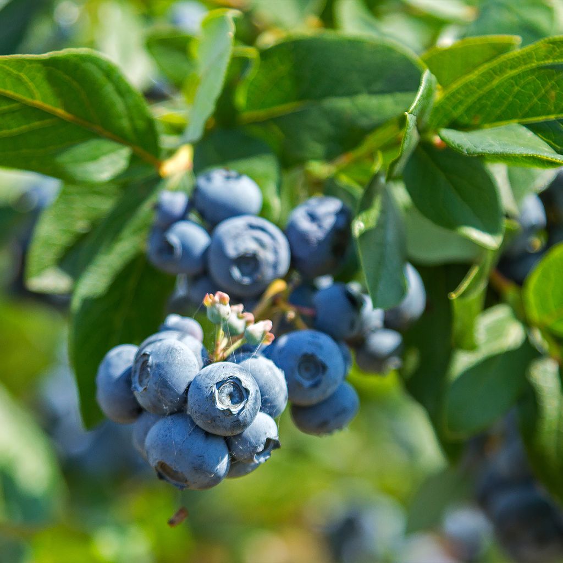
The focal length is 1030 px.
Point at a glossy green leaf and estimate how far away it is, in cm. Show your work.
Location: (327, 93)
Edges: (241, 117), (419, 68)
Size in the image = √((419 - 241)² + (117 - 68)²) = 185 px
True size ≈ 4.1 cm
Depth = focal length × true size / size in the image = 1030 × 4.1 / 185 = 22.8 cm
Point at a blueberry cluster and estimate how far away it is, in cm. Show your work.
Location: (288, 302)
Edges: (166, 191), (385, 371)
Size in the image = √((385 - 166)² + (371 - 191)²) = 283 px
True size ≈ 5.8 cm
Depth = focal length × true size / size in the image = 1030 × 5.8 / 283 = 21.1 cm
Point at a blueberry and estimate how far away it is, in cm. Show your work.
Location: (186, 453)
Edges: (149, 430), (225, 475)
Size in the image = √((225 - 149)² + (475 - 430)²) = 88 px
True size ≈ 1.5 cm
Depth = focal length × true size / size in the image = 1030 × 1.5 / 88 = 17.6 cm
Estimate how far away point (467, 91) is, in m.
0.208
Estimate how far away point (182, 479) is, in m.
0.181
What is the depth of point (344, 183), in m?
0.241
